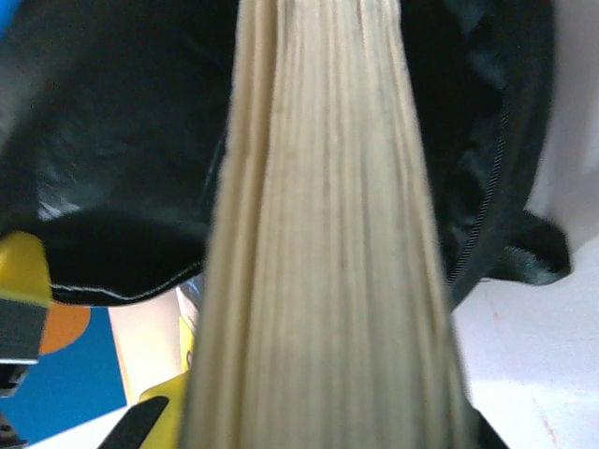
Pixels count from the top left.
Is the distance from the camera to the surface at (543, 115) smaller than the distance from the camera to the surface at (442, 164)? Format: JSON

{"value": true}

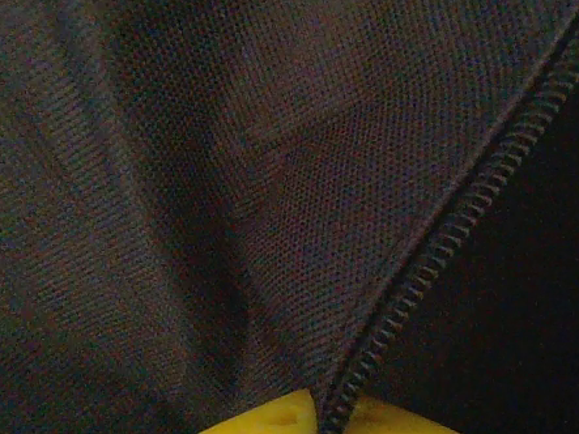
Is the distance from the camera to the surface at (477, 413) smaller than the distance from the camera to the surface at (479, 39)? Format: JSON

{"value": false}

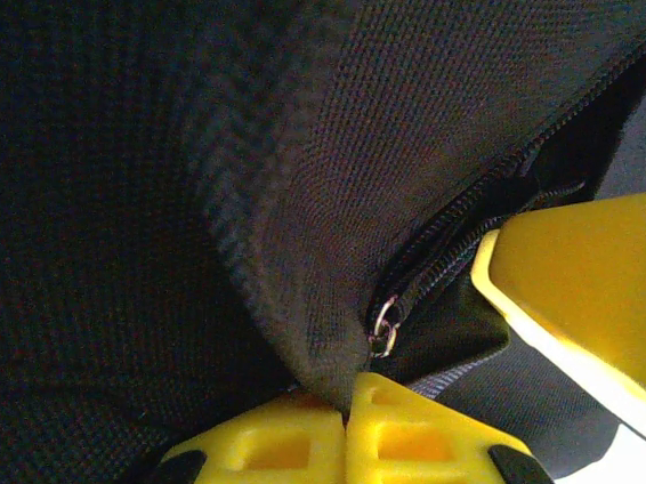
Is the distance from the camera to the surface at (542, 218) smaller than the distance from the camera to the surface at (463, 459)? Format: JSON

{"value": false}

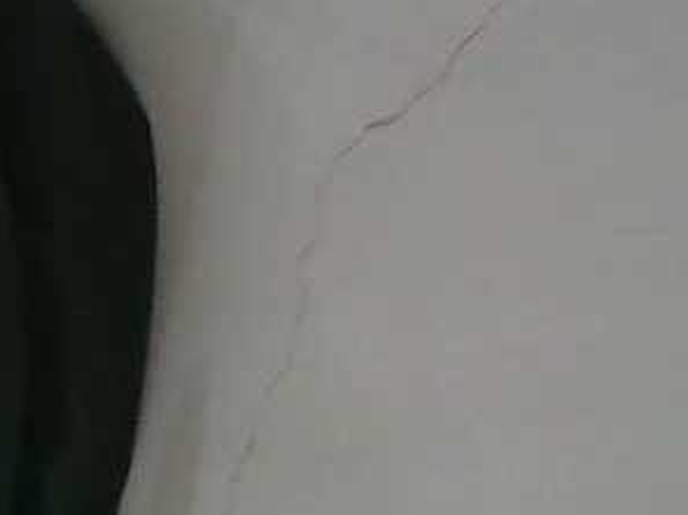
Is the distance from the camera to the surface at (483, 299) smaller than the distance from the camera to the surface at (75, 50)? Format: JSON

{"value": true}

